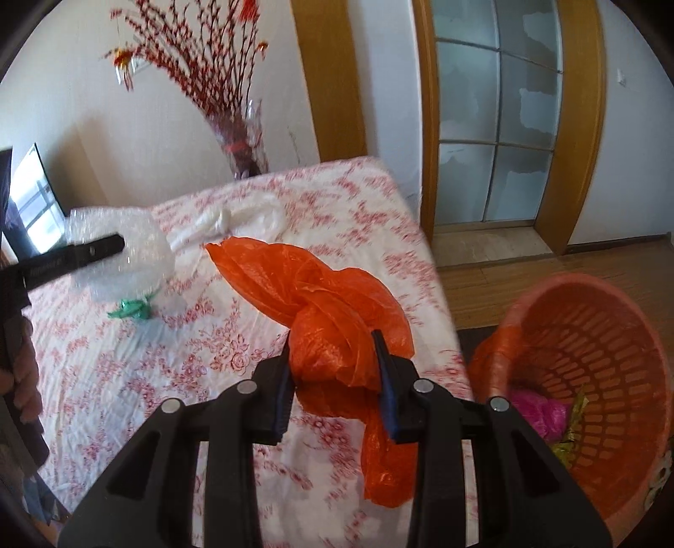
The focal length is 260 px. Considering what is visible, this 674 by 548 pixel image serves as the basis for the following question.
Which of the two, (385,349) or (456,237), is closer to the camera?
(385,349)

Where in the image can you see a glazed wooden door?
[501,118]

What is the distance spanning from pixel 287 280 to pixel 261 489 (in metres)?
0.14

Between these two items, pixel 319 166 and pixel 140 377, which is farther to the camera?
pixel 319 166

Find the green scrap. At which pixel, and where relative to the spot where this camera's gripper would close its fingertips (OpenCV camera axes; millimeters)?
(133, 310), offset (-215, 0, 81)

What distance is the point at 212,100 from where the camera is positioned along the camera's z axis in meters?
0.40

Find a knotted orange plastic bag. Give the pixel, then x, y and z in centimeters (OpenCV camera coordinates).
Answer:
[320, 303], at (-0.6, 1.1, 10.3)

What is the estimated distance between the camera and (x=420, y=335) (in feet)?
0.61

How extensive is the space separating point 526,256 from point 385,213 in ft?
4.58

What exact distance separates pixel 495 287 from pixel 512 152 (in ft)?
2.46

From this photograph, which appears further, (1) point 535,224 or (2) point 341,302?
(1) point 535,224

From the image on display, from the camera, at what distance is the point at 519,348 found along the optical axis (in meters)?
0.17

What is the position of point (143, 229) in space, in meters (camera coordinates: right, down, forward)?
(-0.176, -0.042, 0.187)

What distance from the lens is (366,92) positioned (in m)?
0.67

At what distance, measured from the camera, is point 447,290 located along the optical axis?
1171 millimetres

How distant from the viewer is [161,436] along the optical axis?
49mm

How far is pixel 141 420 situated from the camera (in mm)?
150

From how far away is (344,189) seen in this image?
36.8 centimetres

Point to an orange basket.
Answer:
(590,366)

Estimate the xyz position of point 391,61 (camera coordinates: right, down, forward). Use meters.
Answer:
(0.174, -0.666, 0.589)
